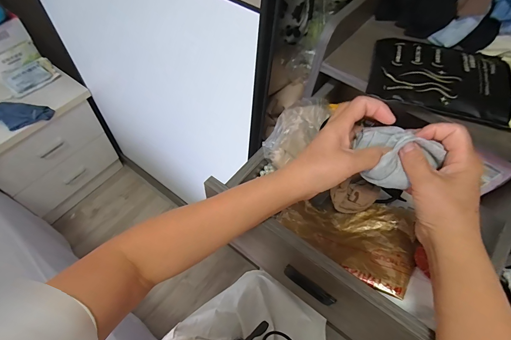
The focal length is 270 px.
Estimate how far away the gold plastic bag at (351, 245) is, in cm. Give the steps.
Edge pixels: (277, 215), (413, 272)
True size ≈ 20.8 cm
Size in the image = √((413 - 277)² + (272 - 215)²) = 147 px
Distance from the camera = focal length · true size / size in the image = 270 · 20.8 / 147 = 38.2 cm
